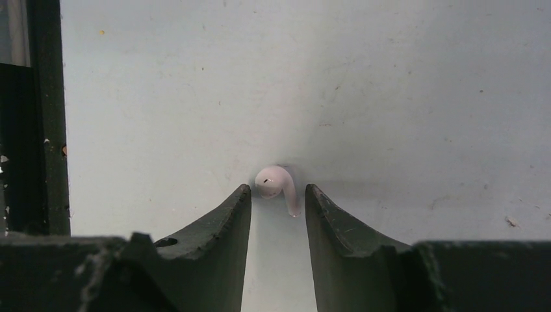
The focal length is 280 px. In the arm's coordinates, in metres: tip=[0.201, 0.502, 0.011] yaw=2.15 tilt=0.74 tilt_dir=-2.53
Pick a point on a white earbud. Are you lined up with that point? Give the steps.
White earbud: at (272, 180)
Going straight down, the gripper lands at: (276, 189)
Gap right in the image ≈ -0.002 m
Gap up in the image ≈ 0.006 m
Image right, in the arm's axes = (cos(yaw), sin(yaw)) = (cos(2.15), sin(2.15)) = (-0.547, 0.837)
Image up, in the arm's axes = (-sin(yaw), cos(yaw)) = (-0.837, -0.547)
Move = gap right × image right + gap up × image up = -0.002 × (-0.547, 0.837) + 0.006 × (-0.837, -0.547) = (-0.004, -0.005) m
New position = tip + move = (0.201, 0.502) + (-0.004, -0.005) = (0.197, 0.497) m
Distance to move = √((-0.004)² + (-0.005)²) = 0.006 m
Lined up (within 0.02 m)? 0.006 < 0.02, so yes
